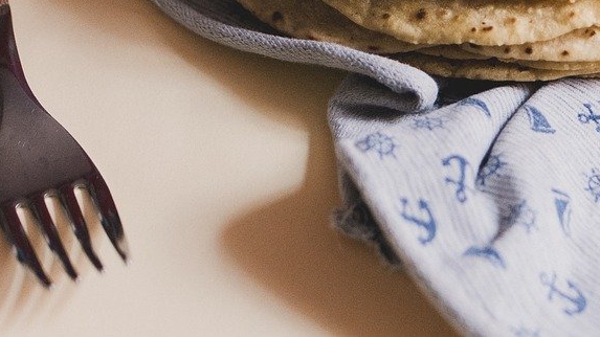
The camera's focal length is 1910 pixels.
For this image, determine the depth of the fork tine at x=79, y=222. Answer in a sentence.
It's roughly 454 millimetres from the lens.
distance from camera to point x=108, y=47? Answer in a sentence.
The camera is 510 millimetres from point x=108, y=47.
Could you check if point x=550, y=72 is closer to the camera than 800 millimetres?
yep
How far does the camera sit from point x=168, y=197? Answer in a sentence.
It's 473 millimetres away.
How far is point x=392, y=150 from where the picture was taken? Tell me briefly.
About 461 millimetres from the camera.
